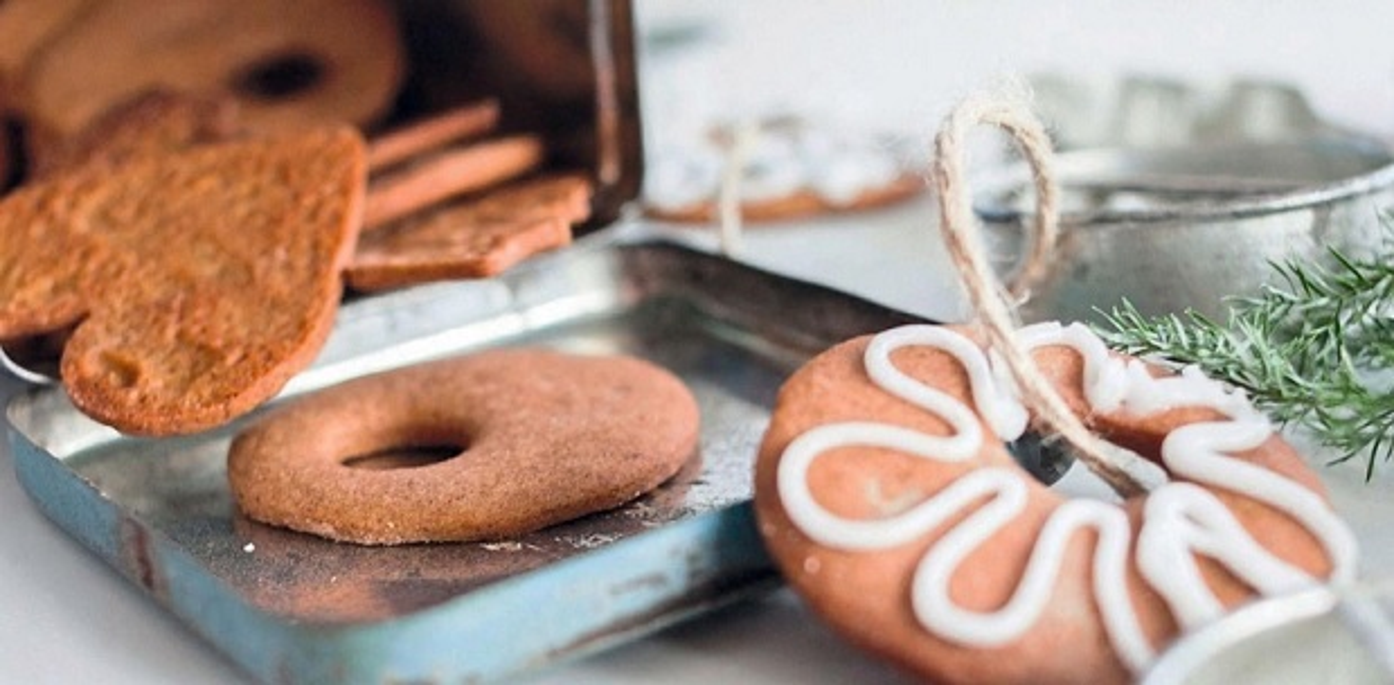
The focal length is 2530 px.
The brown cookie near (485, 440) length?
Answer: 6.8 cm.
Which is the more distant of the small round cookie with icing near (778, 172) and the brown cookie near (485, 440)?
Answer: The small round cookie with icing.
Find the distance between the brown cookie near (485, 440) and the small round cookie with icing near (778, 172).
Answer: 16.5 cm.
